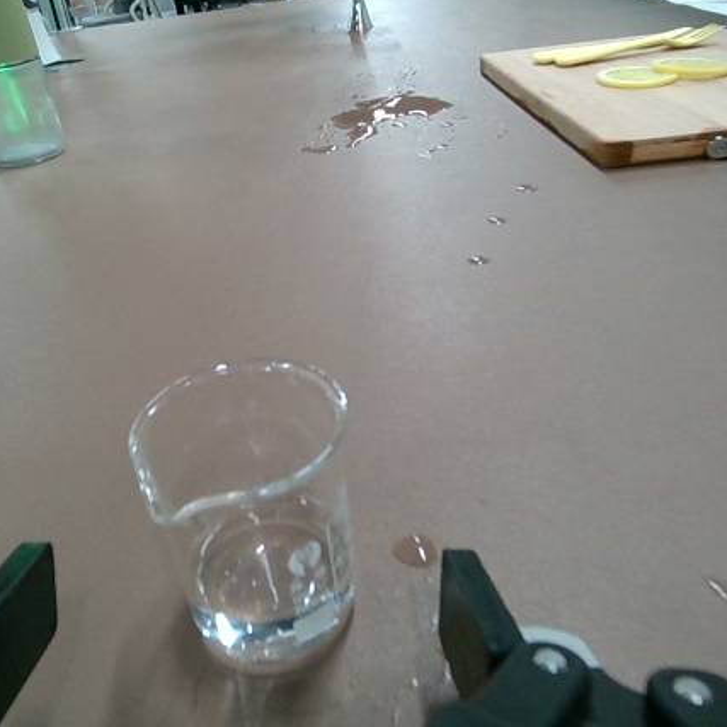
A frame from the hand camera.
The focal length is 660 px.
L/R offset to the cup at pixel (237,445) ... Left: 0.007 meters
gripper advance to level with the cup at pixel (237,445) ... 0.036 meters
